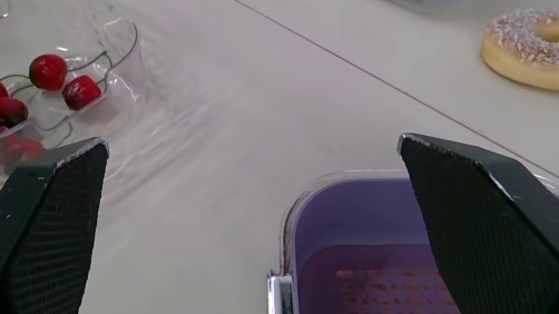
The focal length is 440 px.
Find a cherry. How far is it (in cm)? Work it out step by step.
Pixel: (49, 68)
Opposite edges: (29, 72), (66, 72)
Size in pixels = 66 − 29 = 37 px
True size ≈ 3.0 cm
Distance = focal length × true size ÷ size in pixels = 440 × 3.0 ÷ 37 = 35.7 cm
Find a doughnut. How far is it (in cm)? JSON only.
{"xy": [526, 47], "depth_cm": 33.9}
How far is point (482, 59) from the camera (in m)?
0.373
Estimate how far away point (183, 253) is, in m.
0.276
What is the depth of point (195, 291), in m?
0.258
